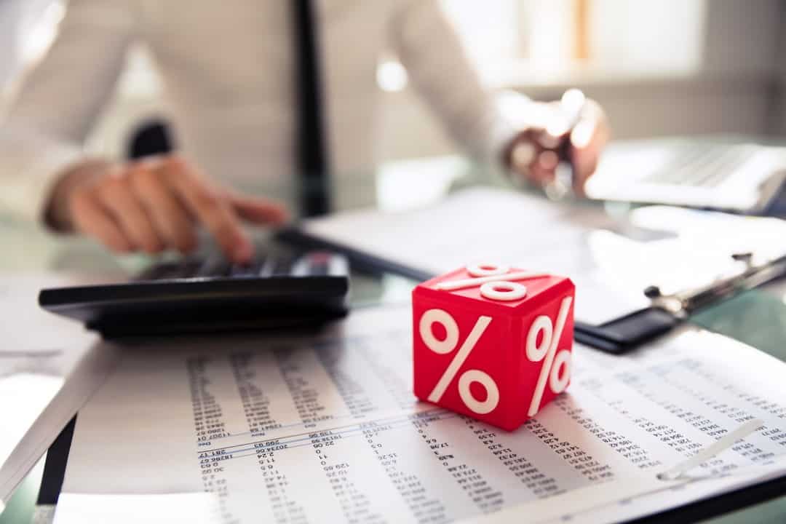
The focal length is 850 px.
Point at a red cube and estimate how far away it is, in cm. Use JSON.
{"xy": [492, 341], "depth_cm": 35.3}
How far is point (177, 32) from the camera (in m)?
0.82
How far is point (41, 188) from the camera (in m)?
0.62
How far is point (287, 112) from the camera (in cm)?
87.8
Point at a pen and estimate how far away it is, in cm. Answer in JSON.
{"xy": [565, 145], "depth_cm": 65.6}
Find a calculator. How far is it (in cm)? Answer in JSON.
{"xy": [213, 295], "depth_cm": 39.5}
